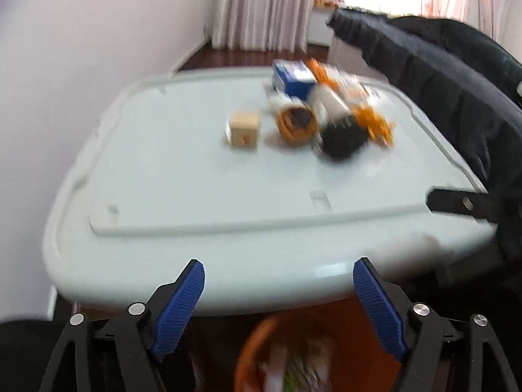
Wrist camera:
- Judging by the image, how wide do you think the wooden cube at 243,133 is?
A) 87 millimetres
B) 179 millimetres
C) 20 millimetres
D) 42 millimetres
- D
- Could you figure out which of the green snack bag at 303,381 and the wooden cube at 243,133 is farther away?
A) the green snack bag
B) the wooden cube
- A
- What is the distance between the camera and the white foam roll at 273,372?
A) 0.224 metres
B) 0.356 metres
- B
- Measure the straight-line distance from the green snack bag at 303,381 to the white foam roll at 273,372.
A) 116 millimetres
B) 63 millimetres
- B
